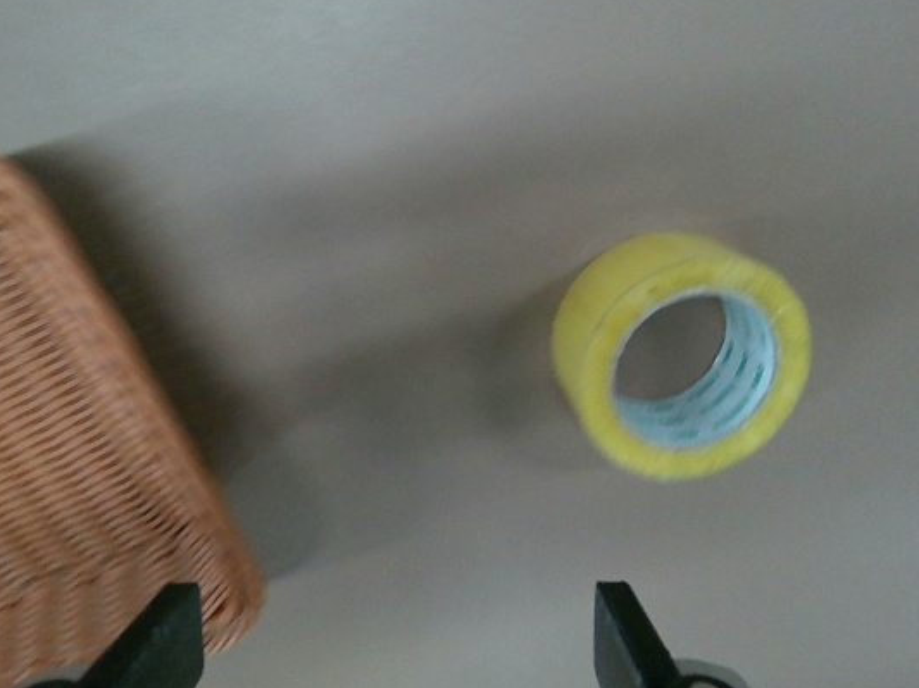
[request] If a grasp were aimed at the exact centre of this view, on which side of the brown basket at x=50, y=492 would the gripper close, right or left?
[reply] Right.
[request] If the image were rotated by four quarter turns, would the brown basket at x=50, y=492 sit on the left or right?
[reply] Left.
